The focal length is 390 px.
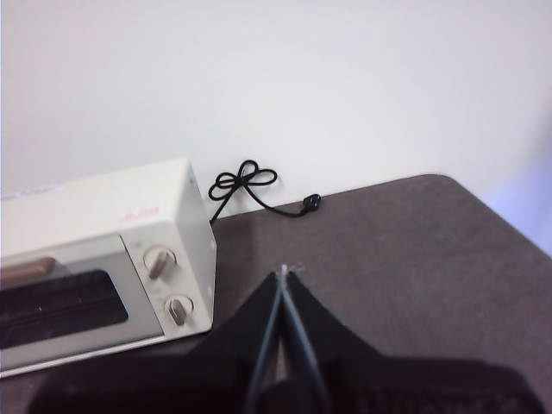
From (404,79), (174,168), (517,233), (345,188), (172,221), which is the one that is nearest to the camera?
(172,221)

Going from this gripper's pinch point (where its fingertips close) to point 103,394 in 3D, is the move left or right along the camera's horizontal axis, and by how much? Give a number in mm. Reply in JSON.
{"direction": "left", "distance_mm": 25}

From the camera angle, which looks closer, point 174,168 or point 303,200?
point 174,168

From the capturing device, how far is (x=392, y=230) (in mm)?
706

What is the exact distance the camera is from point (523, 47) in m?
0.772

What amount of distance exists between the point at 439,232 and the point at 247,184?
0.385m

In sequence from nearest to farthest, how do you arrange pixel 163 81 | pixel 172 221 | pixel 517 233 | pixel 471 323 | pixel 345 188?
pixel 172 221, pixel 471 323, pixel 517 233, pixel 163 81, pixel 345 188

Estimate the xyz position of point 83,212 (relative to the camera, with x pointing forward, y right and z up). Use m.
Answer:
(0.500, -0.256, -0.009)

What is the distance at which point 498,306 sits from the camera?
0.514 metres

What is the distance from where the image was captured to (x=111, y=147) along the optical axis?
769 millimetres

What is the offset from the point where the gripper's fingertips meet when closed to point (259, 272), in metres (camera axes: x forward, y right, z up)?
(0.541, -0.042, -0.084)

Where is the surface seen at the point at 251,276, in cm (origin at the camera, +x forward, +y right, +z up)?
(65.8, -5.3, -12.0)

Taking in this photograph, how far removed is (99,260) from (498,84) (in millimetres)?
805

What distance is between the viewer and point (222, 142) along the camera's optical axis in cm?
79.1

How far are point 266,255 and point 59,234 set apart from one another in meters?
0.344

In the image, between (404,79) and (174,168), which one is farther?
(404,79)

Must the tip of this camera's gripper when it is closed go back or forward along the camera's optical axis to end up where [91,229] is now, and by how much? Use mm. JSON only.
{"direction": "forward", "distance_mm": 331}

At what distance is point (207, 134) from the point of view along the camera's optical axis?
2.556ft

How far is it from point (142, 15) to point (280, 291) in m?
0.711

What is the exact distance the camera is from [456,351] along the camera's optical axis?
46.6 centimetres

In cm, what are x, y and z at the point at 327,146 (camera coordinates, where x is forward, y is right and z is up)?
(82.0, 9.4, 12.6)

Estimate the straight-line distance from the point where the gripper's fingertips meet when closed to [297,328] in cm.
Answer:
3.1

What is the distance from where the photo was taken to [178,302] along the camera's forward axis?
496mm

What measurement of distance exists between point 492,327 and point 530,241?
8.15 inches

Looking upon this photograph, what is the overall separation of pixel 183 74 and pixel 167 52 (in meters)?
0.045

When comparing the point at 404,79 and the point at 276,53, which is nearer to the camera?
the point at 276,53

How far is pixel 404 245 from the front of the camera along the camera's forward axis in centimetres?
66.2
